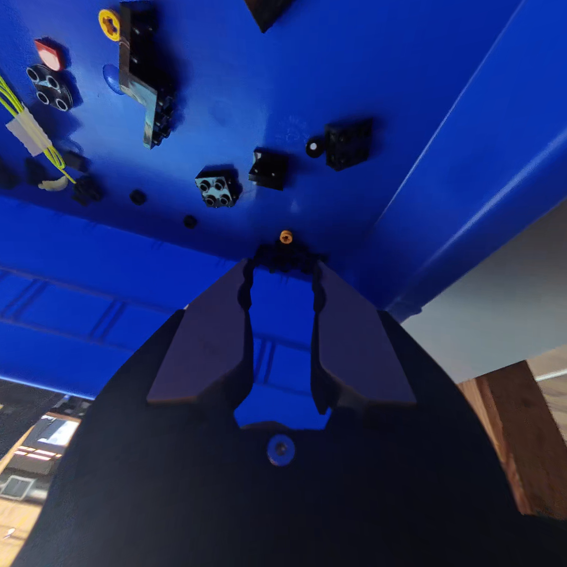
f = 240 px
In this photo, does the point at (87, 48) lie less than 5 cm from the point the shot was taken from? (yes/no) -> no
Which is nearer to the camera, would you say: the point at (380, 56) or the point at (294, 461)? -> the point at (294, 461)
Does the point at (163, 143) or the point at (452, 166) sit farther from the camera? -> the point at (163, 143)
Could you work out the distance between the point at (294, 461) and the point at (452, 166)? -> approximately 10.1 cm
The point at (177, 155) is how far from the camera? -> approximately 11.8 cm
